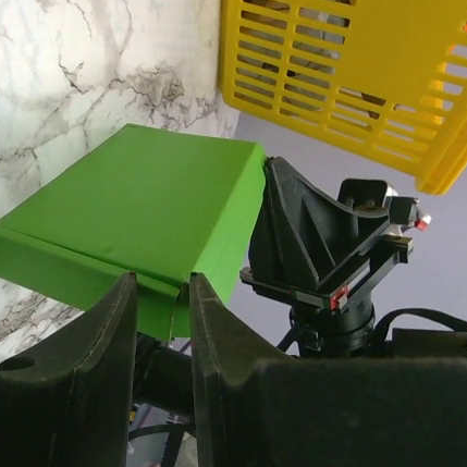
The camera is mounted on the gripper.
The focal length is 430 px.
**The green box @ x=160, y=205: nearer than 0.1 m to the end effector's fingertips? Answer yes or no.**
yes

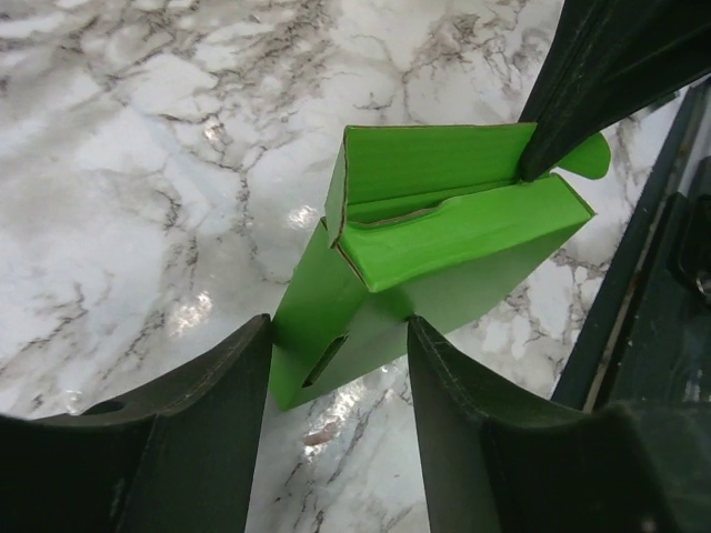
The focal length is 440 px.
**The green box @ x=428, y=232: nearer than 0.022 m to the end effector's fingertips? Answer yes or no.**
no

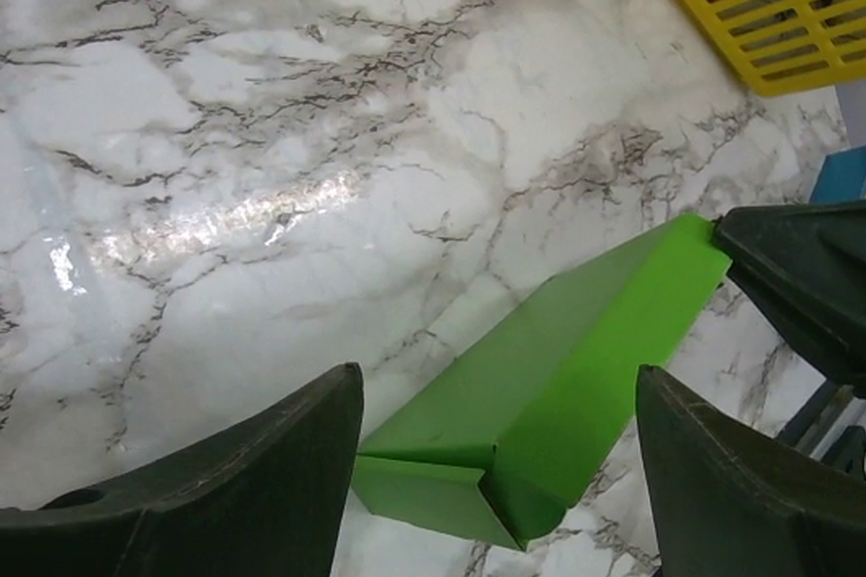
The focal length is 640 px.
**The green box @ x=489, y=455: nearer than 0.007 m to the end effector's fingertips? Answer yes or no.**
no

